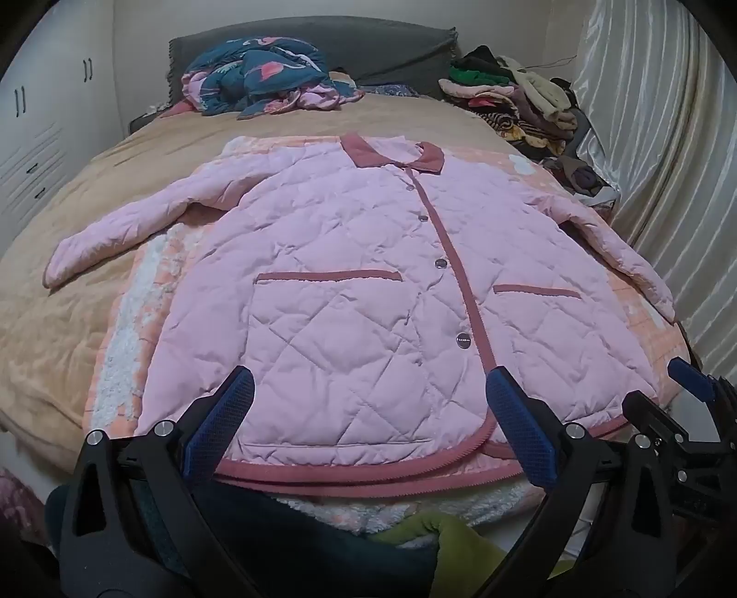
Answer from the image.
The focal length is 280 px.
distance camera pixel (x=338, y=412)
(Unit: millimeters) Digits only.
184
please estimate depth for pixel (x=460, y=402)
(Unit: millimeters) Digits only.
201
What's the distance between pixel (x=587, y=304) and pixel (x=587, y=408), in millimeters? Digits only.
147
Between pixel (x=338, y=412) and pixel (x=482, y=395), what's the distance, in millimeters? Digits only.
115
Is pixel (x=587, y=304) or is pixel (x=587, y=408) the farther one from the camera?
pixel (x=587, y=304)
